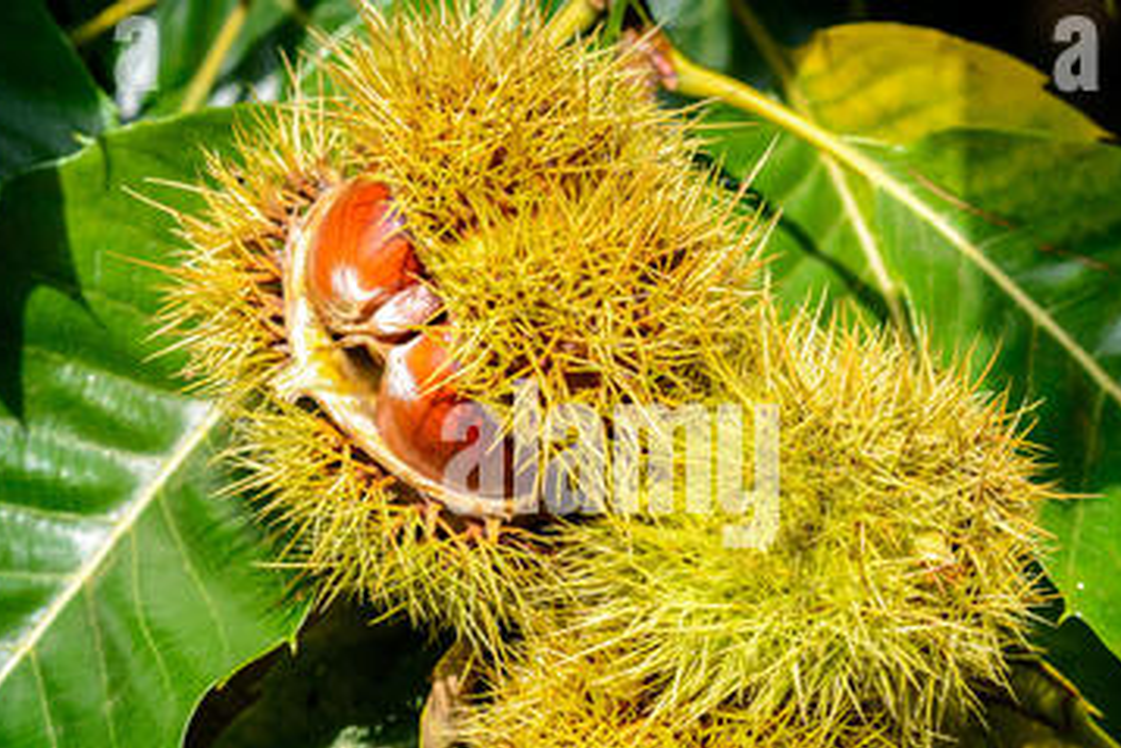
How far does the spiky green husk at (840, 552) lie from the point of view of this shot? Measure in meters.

0.204m

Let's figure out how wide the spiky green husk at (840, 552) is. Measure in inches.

2.6in

